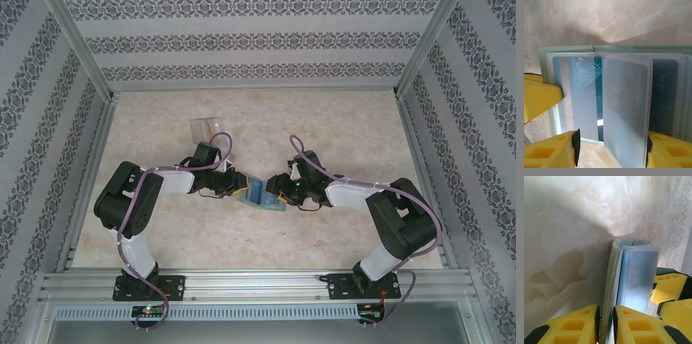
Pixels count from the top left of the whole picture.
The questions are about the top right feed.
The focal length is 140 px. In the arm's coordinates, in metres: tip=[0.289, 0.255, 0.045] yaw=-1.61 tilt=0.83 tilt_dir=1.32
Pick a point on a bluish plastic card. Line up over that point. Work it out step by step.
Bluish plastic card: at (598, 95)
Going straight down, the gripper lands at: (623, 129)
Gap right in the image ≈ -0.034 m
Gap up in the image ≈ 0.017 m
Image right, in the arm's axes = (cos(yaw), sin(yaw)) = (cos(-1.61), sin(-1.61)) = (-0.039, -0.999)
Image up, in the arm's axes = (-sin(yaw), cos(yaw)) = (0.999, -0.039)
Move = gap right · image right + gap up · image up = -0.034 · (-0.039, -0.999) + 0.017 · (0.999, -0.039) = (0.018, 0.033) m
Target = tip + move = (0.289, 0.255) + (0.018, 0.033) = (0.307, 0.288) m
Distance to move = √(0.018² + 0.033²) = 0.038 m
Lined up already (within 0.02 m)? 0.038 ≥ 0.02, so no
